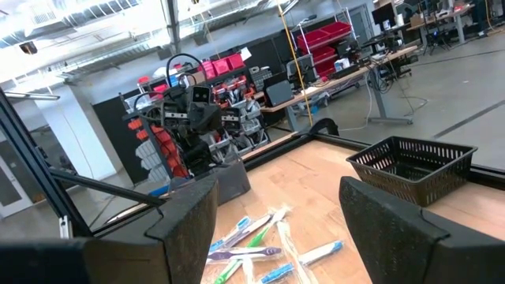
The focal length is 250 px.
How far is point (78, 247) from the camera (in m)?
0.034
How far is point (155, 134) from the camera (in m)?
2.720
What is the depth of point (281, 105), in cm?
236.4
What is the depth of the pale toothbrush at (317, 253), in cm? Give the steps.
Actual size: about 6.3 cm
Endpoints: (300, 262), (342, 242)
Apparent size = sqrt((342 - 300)^2 + (262 - 242)^2) = 47 px
Depth = focal length * actual size / apparent size = 250 * 6.3 / 47 = 33.5 cm
